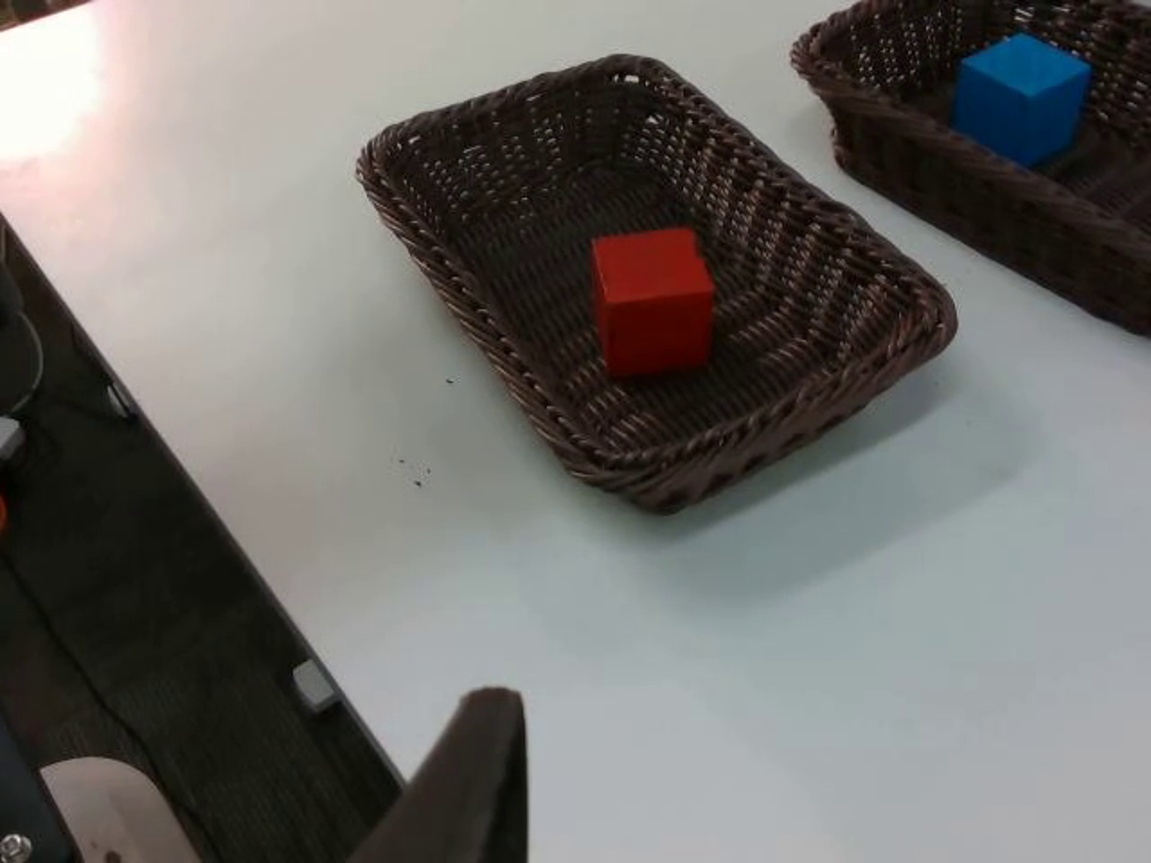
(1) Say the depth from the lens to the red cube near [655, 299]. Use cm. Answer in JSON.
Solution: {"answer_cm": 49.8}
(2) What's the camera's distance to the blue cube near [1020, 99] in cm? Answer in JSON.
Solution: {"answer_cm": 58.7}
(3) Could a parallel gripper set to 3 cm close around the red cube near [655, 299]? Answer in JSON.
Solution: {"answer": false}
